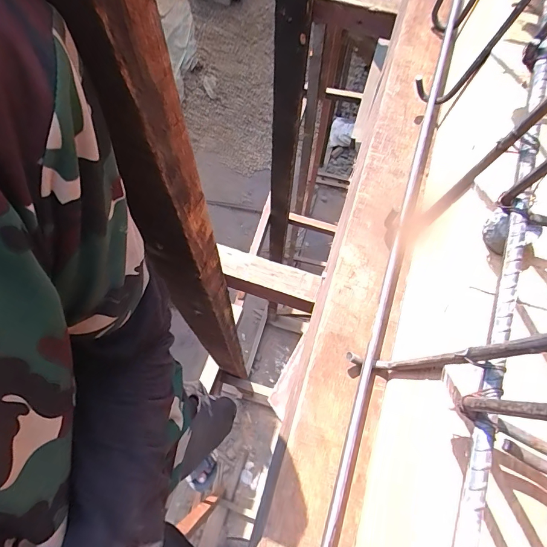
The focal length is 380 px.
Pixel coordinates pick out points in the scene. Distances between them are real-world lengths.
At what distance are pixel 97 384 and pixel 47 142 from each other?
182mm

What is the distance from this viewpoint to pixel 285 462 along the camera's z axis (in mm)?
336

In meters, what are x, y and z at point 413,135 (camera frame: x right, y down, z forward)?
(0.172, -0.170, 0.472)

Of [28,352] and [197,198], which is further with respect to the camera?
[197,198]

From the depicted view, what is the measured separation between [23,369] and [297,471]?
0.246 metres

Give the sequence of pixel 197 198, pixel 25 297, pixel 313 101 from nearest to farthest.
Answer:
pixel 25 297, pixel 197 198, pixel 313 101

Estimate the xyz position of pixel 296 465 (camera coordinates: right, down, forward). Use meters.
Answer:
(0.020, 0.170, 0.333)

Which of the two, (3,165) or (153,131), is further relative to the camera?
(153,131)

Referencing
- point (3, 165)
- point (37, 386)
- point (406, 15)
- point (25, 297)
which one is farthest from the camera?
point (406, 15)

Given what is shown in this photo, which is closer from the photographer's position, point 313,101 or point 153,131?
point 153,131

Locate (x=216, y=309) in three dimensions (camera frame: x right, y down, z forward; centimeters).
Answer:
(-8.2, 5.2, 53.7)

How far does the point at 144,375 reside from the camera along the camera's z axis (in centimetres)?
29.2

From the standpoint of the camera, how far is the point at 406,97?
1.585 ft

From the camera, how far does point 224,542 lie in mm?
1023

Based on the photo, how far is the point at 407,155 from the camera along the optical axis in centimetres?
45.8

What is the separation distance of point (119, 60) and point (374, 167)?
34.2cm

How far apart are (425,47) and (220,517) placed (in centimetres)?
277.9

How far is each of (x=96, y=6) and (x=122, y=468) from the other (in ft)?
0.887

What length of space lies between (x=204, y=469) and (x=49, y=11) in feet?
4.058

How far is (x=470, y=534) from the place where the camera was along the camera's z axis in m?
0.192

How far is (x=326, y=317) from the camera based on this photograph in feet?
1.266

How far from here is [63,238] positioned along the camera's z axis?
0.573 ft

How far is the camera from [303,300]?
20.91 inches
